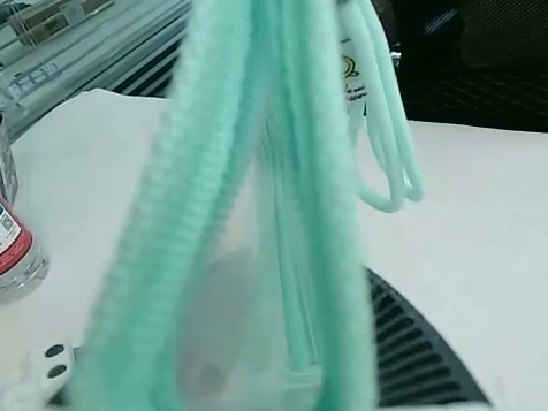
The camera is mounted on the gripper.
[request] How far is the point at (411, 220) to the point at (406, 210)? Give it in centimetres. A rough figure will do. Tell me briefly.
[reply] Somewhere around 1 centimetre.
[request] Does the point at (36, 206) lie beyond 30 centimetres of the camera?
[reply] yes
[request] Estimate the camera's range to the point at (406, 210). Give it in centimetres. A rough figure will do. Tell me briefly.
[reply] About 40 centimetres from the camera.
[request] Please estimate how far the point at (492, 157) lies from the point at (459, 396). Give it in centimetres. A rough figure will do. Tell me briefly.
[reply] I get 37 centimetres.
[request] Can you tell how far the point at (492, 157) is from the camera? Give it in centimetres. A rough figure will do. Tell me briefly.
[reply] 42 centimetres.
